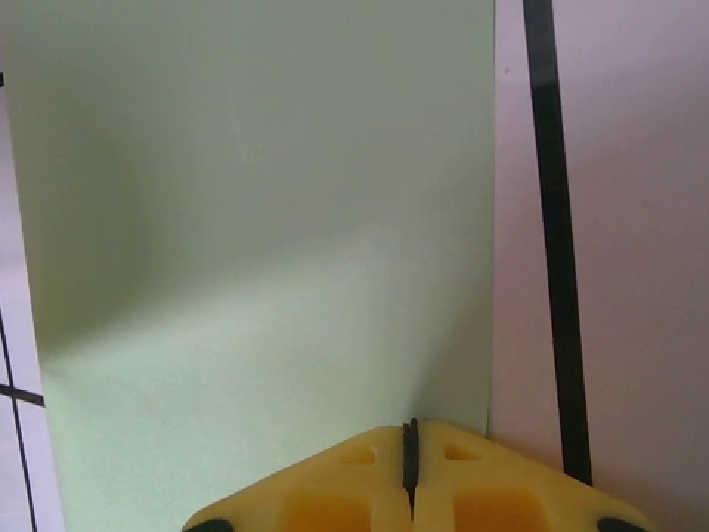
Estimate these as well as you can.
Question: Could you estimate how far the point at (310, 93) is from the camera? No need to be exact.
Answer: 10 centimetres

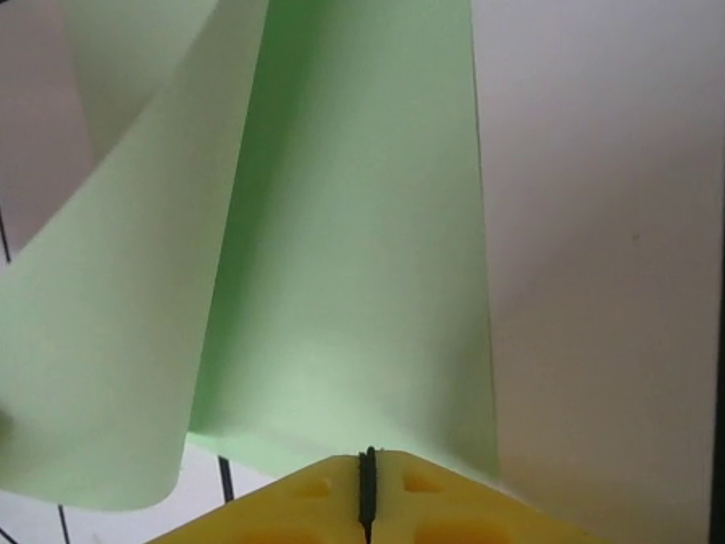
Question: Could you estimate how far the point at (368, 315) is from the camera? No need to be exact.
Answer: 11 centimetres

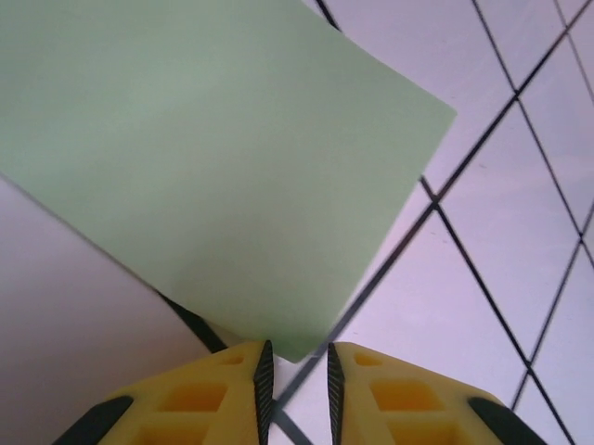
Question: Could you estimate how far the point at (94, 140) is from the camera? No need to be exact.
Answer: 8 centimetres

